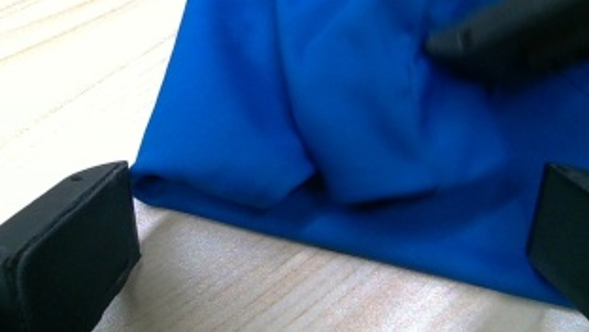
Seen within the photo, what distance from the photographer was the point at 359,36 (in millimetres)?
83

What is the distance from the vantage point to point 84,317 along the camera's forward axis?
6.9 centimetres

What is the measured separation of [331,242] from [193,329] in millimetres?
36

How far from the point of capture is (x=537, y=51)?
8.0cm

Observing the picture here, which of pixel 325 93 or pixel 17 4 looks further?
pixel 17 4

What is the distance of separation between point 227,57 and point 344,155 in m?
0.04

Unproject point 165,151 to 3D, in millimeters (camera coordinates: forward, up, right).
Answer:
(84, 3, -26)

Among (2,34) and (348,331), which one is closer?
(348,331)

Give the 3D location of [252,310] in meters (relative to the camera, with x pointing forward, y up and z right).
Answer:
(0.093, -0.033, -0.010)

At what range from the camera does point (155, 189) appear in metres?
0.10

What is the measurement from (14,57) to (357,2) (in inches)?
4.20

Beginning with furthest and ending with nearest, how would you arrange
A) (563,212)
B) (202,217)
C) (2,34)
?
1. (2,34)
2. (202,217)
3. (563,212)

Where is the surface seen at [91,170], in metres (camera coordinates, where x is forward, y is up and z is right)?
(0.080, -0.001, -0.040)

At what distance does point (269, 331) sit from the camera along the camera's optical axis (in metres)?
0.09

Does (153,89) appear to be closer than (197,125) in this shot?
No

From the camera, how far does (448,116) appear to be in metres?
0.08

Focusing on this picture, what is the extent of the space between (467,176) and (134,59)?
0.325 feet

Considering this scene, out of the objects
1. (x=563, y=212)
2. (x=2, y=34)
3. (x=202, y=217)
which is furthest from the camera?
(x=2, y=34)

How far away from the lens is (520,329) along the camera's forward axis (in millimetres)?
91

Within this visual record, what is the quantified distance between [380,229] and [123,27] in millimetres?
100

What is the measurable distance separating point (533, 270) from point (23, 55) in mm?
151

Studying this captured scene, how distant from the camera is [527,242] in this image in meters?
0.09

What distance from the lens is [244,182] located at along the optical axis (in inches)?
3.48
